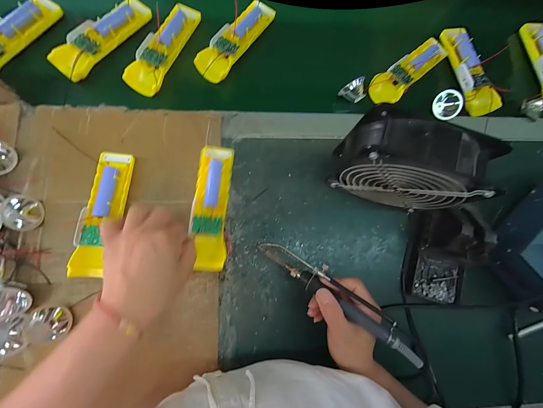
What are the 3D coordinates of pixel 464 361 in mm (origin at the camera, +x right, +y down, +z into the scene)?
(301, 245, 383)

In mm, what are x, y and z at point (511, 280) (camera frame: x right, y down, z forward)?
(323, 104, 332)

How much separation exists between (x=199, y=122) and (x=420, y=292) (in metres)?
0.40

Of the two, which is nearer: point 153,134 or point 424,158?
point 424,158

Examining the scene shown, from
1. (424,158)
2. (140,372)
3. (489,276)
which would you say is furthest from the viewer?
(489,276)

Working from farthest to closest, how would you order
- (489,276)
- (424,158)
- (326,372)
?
1. (489,276)
2. (326,372)
3. (424,158)

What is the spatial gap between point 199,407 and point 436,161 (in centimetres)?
31.1

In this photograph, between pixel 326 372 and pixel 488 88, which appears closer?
pixel 326 372

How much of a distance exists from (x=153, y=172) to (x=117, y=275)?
0.550 ft

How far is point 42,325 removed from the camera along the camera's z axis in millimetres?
286

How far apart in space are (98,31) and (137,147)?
0.17 m

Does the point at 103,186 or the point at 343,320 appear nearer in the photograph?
the point at 343,320

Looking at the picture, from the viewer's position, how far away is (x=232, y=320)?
1.097 feet

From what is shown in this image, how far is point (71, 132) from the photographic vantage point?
1.109 ft

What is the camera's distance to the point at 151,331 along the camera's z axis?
310mm

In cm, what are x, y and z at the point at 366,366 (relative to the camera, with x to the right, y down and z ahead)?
(10.5, 18.0, 27.2)

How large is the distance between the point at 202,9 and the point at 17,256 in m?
0.56

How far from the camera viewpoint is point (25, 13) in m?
0.34

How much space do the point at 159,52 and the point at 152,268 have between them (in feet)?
1.02

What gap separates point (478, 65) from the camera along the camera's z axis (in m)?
0.36

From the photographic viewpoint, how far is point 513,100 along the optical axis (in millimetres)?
386

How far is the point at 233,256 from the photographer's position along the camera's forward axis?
34.8cm

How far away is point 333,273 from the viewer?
35.7 centimetres
